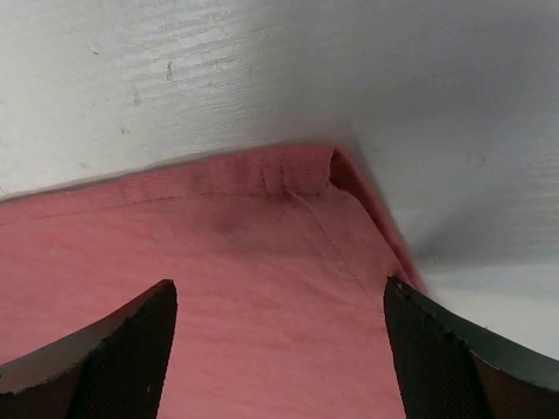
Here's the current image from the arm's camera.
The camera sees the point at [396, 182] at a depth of 4.8 inches.
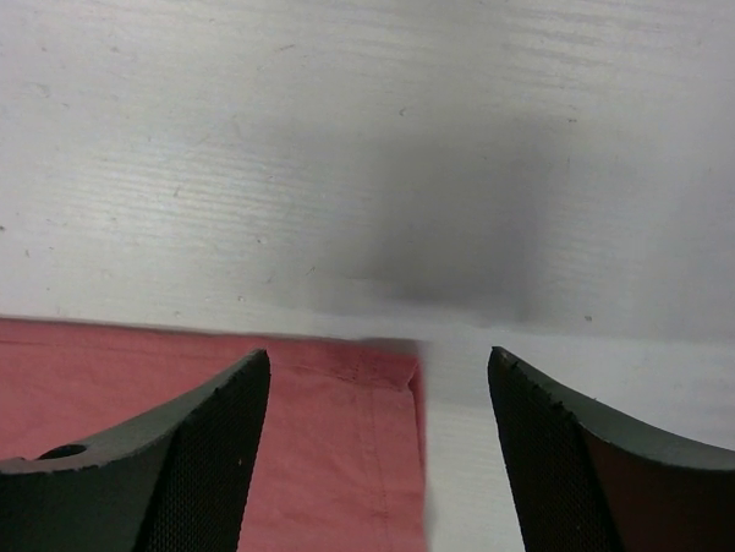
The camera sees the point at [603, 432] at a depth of 3.1 inches.
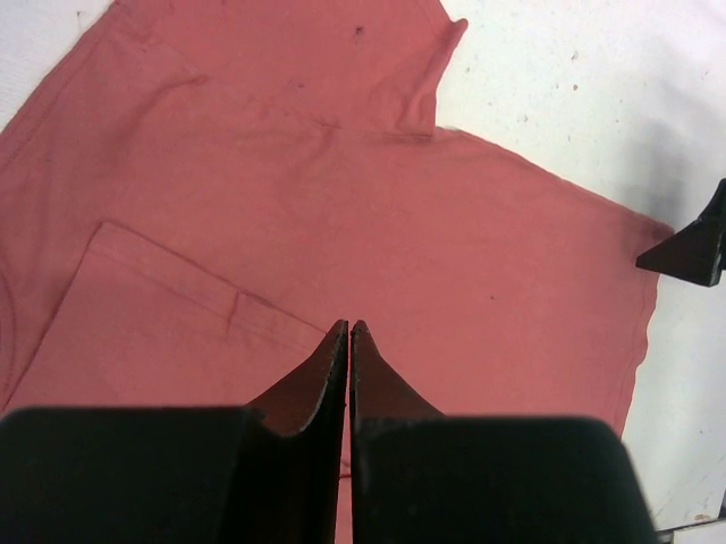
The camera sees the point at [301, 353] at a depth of 12.8 inches.
